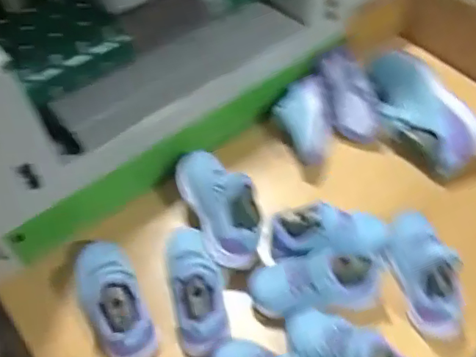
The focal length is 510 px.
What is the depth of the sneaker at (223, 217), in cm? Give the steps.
Opposite edges: (192, 152), (254, 264)
True size across the line of sight ≈ 17.3 cm
Apparent size = √((254 − 192)² + (264 − 152)²) = 128 px
Distance from the camera = focal length × true size ÷ apparent size = 510 × 17.3 ÷ 128 = 68.9 cm
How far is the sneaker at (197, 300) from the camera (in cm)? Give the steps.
Opposite edges: (182, 227), (208, 356)
True size across the line of sight ≈ 16.2 cm
Apparent size = √((208 − 182)² + (356 − 227)²) = 132 px
Distance from the camera = focal length × true size ÷ apparent size = 510 × 16.2 ÷ 132 = 62.6 cm
